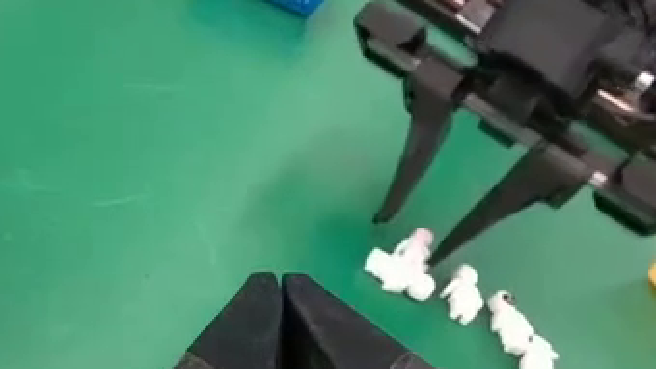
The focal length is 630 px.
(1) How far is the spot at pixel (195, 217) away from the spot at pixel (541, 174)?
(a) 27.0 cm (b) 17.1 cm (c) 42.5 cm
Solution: (b) 17.1 cm
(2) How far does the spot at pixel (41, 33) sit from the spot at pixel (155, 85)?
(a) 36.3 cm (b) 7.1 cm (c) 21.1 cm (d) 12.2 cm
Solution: (b) 7.1 cm
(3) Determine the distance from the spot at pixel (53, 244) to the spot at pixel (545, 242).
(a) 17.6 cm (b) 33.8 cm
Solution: (b) 33.8 cm
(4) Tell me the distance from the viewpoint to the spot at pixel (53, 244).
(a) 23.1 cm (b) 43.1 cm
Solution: (a) 23.1 cm
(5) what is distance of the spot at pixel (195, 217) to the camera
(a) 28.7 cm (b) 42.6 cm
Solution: (a) 28.7 cm
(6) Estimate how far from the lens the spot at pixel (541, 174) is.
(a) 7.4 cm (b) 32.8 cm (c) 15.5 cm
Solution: (b) 32.8 cm
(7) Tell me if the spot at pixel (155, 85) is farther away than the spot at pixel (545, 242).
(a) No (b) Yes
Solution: (a) No
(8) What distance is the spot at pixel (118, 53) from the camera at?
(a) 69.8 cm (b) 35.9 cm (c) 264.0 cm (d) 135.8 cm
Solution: (b) 35.9 cm
